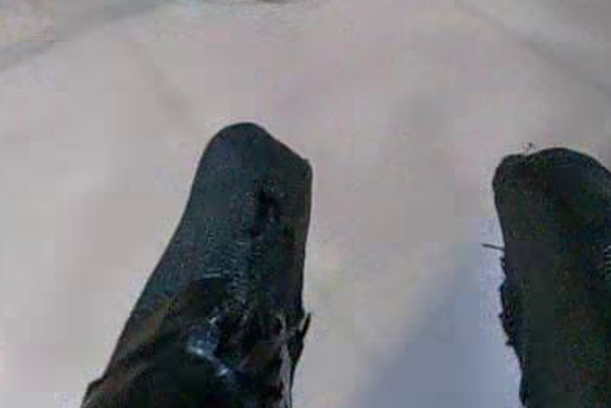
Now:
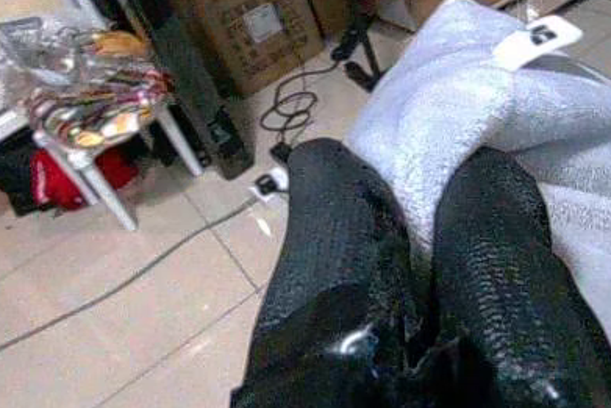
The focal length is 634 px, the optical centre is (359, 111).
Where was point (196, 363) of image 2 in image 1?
[81, 133]
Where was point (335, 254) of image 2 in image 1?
on the gripper
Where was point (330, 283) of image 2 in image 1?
on the gripper
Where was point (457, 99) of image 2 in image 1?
out of view
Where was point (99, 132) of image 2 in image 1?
out of view
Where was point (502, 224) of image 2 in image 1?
on the gripper
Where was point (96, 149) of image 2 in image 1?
out of view
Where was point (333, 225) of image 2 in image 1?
on the gripper
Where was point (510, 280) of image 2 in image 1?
on the gripper
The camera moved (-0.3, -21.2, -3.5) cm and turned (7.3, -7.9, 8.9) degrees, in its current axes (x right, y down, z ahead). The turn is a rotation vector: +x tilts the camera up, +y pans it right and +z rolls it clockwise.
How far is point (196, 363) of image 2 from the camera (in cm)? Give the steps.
Match in image 1: (81, 133)
Lens distortion: small
Without the rotation = (81, 133) rotated by (-7.3, 7.9, -8.9) degrees = (189, 246)
Shift in y = 246 - 363 = -117 px
Pixels from centre = 246 - 111 = 135 px
Depth = (focal length * move down - pixels from centre * move ahead) / shift = (634 * (-21.2) - 135 * (-3.5)) / (-117) = (-13440.8 - (-472.5)) / (-117) = -12968.3 / (-117) = 110.8 cm
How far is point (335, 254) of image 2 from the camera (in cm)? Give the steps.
Match in image 1: it moves with the camera, so can't triangulate
Depth by eye: about 6.7 cm
